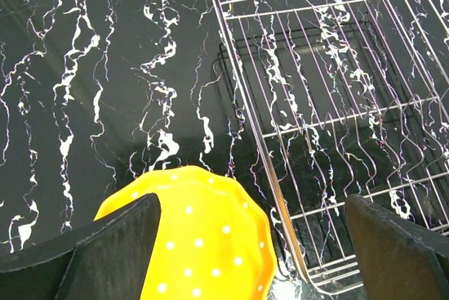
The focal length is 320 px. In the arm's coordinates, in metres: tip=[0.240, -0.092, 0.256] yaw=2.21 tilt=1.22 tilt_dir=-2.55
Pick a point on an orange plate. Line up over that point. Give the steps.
Orange plate: at (211, 270)
Going straight down, the gripper lands at: (233, 246)
Gap right in the picture ≈ -0.021 m
Gap up in the picture ≈ -0.024 m
Picture right, in the arm's axes = (cos(yaw), sin(yaw)) = (cos(2.21), sin(2.21)) = (-0.597, 0.803)
Picture up, in the arm's axes = (-sin(yaw), cos(yaw)) = (-0.803, -0.597)
Move = gap right × picture right + gap up × picture up = -0.021 × (-0.597, 0.803) + (-0.024) × (-0.803, -0.597) = (0.032, -0.003) m
New position = tip + move = (0.240, -0.092) + (0.032, -0.003) = (0.272, -0.095) m
Distance to move = √(0.032² + (-0.003)²) = 0.032 m
Lined up already (within 0.02 m)? 0.032 ≥ 0.02, so no
